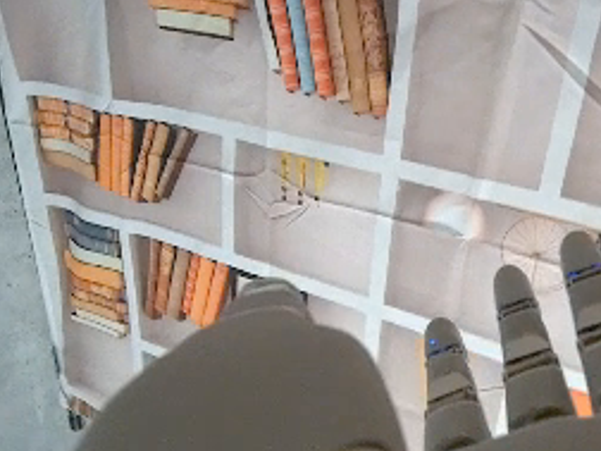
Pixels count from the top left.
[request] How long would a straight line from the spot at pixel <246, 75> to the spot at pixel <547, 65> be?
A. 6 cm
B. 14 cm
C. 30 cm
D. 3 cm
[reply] C. 30 cm
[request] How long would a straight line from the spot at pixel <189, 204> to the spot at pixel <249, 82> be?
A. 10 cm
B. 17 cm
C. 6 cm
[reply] B. 17 cm
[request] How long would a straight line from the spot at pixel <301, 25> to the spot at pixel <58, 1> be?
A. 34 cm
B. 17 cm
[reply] A. 34 cm
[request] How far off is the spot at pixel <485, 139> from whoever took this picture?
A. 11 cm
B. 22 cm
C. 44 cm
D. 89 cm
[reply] C. 44 cm
